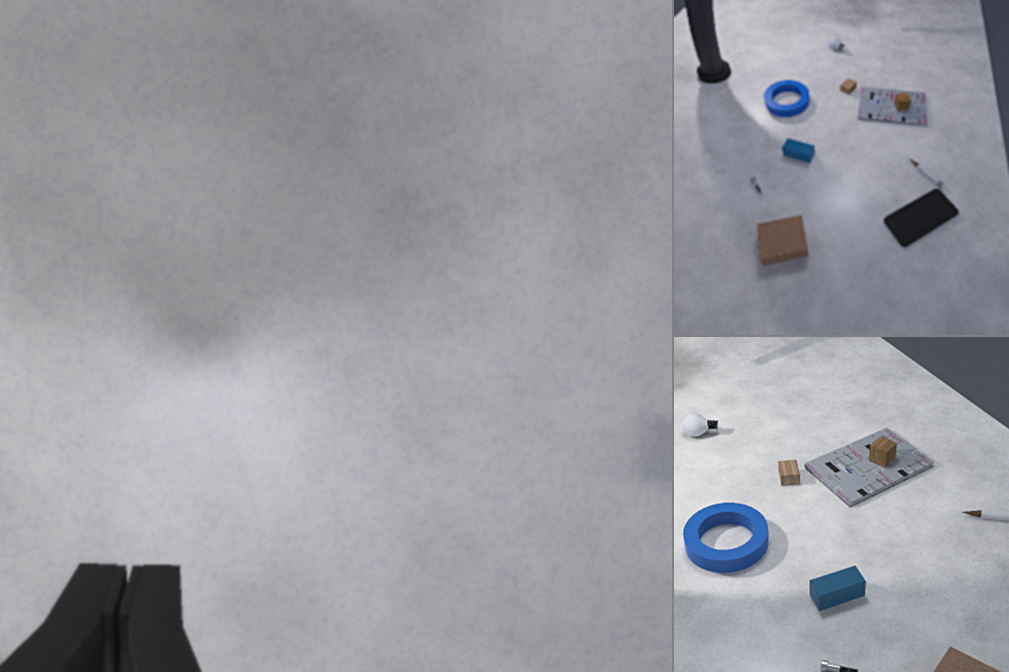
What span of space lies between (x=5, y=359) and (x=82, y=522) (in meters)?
0.063

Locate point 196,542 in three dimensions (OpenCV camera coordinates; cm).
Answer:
(-4.9, 7.2, 27.8)

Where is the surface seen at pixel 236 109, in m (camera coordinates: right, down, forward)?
(-0.032, -0.072, 0.256)

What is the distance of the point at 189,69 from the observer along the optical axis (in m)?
0.252

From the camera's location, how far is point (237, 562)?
0.281 metres

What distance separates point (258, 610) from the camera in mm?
285

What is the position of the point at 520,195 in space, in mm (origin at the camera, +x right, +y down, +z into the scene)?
(59, -45, 270)

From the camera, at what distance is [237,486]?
276 millimetres

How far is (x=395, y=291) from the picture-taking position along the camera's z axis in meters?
0.271

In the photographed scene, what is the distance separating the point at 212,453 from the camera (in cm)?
27.4

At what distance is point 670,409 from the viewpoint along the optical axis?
0.944 feet

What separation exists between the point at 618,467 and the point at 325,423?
0.331ft

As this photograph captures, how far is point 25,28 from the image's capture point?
0.802ft

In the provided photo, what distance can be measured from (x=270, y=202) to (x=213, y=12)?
2.40 inches

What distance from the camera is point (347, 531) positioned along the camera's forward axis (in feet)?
0.929
